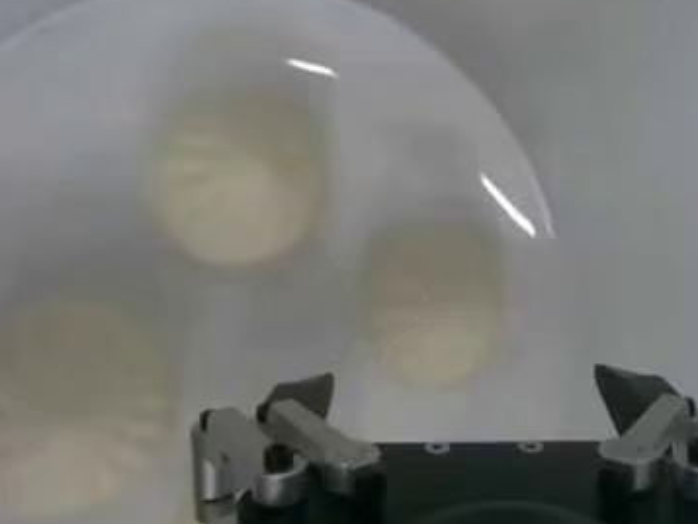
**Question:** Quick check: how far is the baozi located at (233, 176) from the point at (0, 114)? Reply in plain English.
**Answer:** approx 9.4cm

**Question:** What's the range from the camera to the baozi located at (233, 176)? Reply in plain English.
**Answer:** Around 31.5cm.

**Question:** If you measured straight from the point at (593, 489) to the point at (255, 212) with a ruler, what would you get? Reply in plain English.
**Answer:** The distance is about 21.4cm.

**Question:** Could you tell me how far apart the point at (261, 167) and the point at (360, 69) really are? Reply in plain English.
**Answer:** Looks like 7.2cm.

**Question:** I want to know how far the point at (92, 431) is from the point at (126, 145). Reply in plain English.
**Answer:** 12.2cm

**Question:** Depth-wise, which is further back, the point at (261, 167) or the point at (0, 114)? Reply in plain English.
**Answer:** The point at (261, 167) is the more distant one.

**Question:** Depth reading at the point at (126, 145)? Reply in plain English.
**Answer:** Maybe 29.7cm.

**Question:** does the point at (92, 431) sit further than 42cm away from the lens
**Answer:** no

